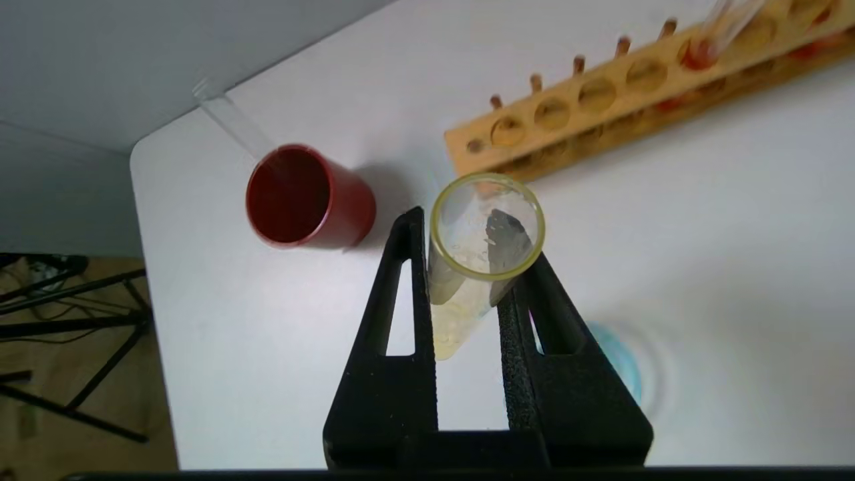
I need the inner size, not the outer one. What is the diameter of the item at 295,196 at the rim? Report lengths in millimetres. 76
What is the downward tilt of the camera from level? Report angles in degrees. 71
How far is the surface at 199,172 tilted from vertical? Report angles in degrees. 90
